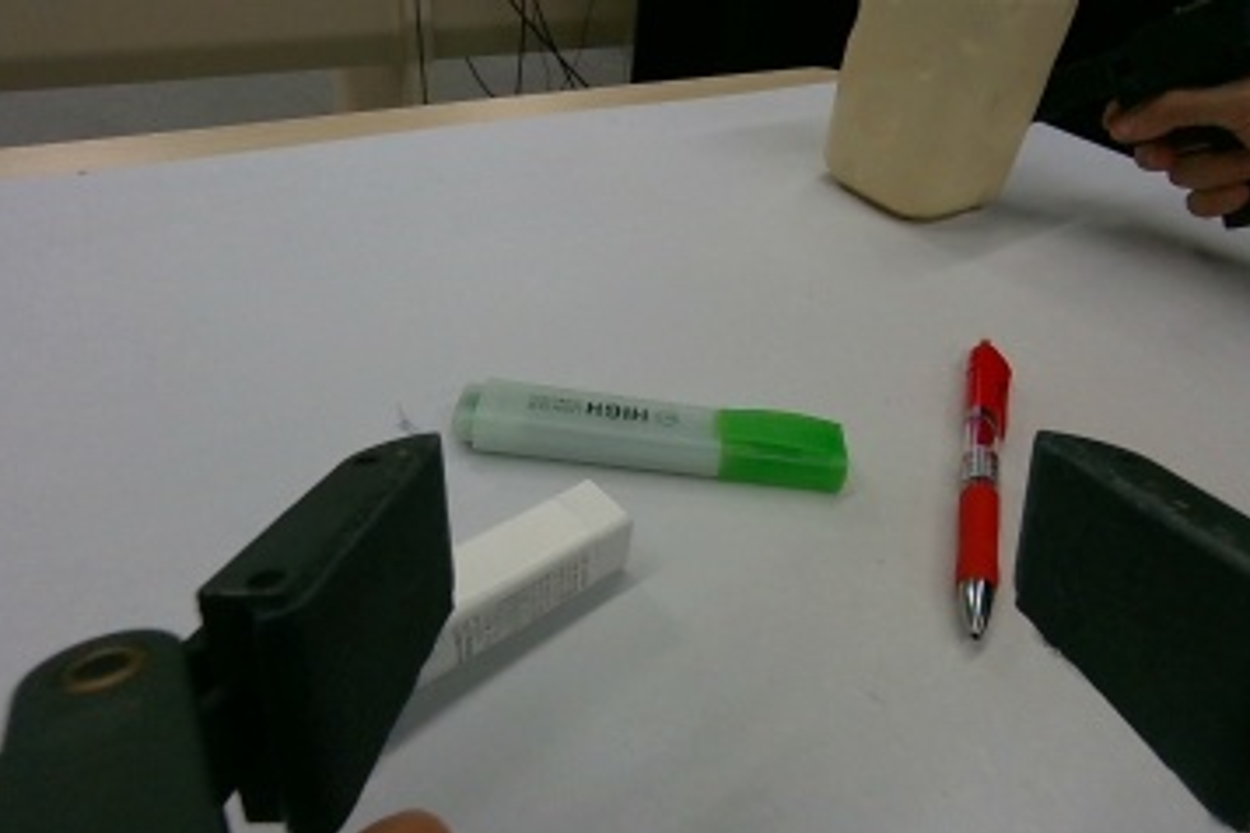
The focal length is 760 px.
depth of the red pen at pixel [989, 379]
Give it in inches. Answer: 11 in from the camera.
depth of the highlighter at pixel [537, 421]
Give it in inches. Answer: 9 in from the camera.
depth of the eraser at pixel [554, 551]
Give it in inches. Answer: 7 in from the camera.
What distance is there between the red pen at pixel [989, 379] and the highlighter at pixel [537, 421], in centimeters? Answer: Roughly 17 cm.
